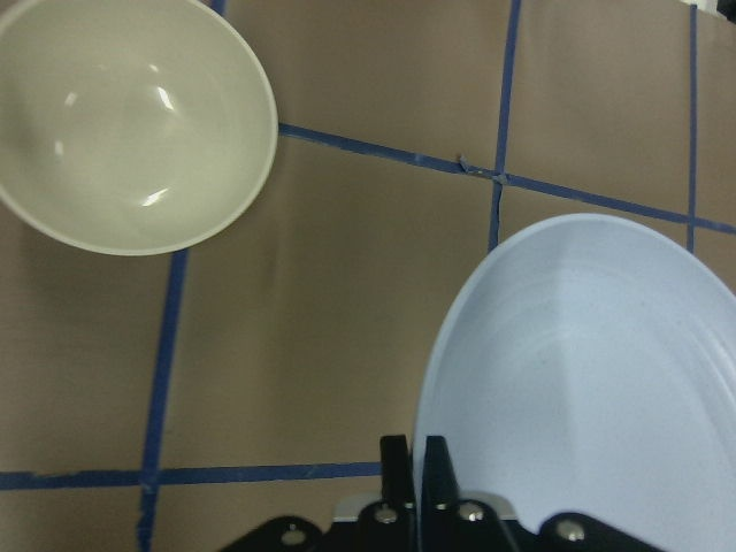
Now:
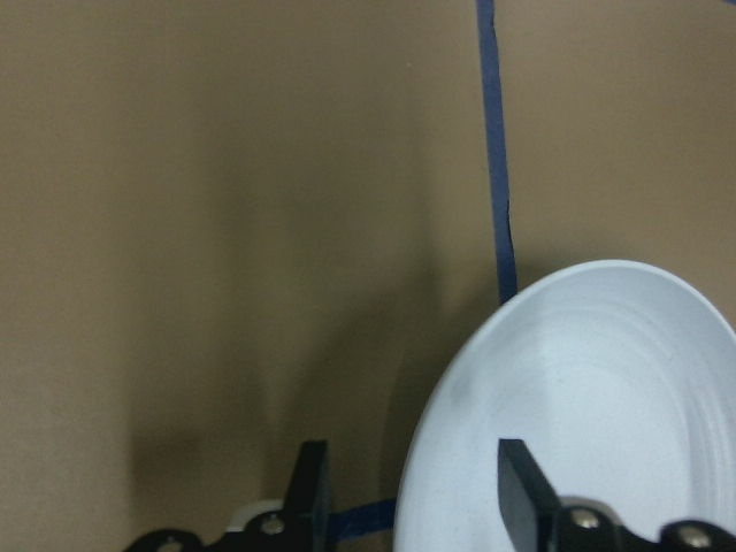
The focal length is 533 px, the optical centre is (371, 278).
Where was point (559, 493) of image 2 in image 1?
[494, 479]
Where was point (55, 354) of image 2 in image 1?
[285, 376]
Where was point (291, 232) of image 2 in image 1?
[383, 332]
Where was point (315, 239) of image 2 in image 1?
[393, 336]
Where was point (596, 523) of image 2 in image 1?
on the gripper
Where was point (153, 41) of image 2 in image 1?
[338, 243]
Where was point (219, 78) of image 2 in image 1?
[362, 260]
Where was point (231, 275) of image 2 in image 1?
[355, 349]
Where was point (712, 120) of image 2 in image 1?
hidden
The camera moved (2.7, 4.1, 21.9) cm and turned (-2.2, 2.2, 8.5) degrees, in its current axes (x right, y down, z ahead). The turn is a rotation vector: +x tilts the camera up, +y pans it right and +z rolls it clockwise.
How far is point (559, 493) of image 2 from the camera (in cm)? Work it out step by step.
Same point in image 1: (494, 479)
Lens distortion: small
With the camera's turn undone = (494, 479) rotated by (2.2, -2.2, -8.5) degrees = (497, 436)
Shift in x = 497 - 559 = -62 px
Pixels from centre = 497 - 371 = 126 px
Depth = (focal length · move right - pixels from centre · move ahead) / shift = (533 · 2.7 - 126 · 21.9) / (-62) = (1439.1 - 2759.4) / (-62) = -1320.3 / (-62) = 21.3 cm
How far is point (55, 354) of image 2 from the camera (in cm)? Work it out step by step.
Same point in image 1: (285, 376)
Lens distortion: small
With the camera's turn undone = (285, 376) rotated by (2.2, -2.2, -8.5) degrees = (279, 369)
Shift in x = 279 - 55 = 224 px
Pixels from centre = 279 - 371 = -92 px
Depth = (focal length · move right - pixels from centre · move ahead) / shift = (533 · 2.7 - (-92) · 21.9) / 224 = (1439.1 - (-2014.8)) / 224 = 3453.9 / 224 = 15.4 cm
